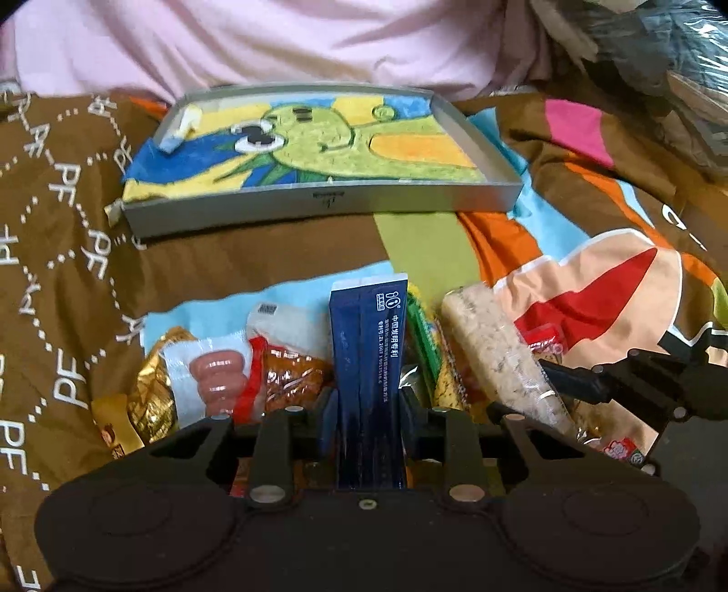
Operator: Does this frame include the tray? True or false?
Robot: True.
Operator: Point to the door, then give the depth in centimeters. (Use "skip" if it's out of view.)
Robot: skip
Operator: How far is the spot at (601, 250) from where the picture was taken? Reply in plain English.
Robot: The depth is 26.6 cm.
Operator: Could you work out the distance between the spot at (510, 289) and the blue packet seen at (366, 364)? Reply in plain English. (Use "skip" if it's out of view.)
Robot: It comes to 17.2 cm.
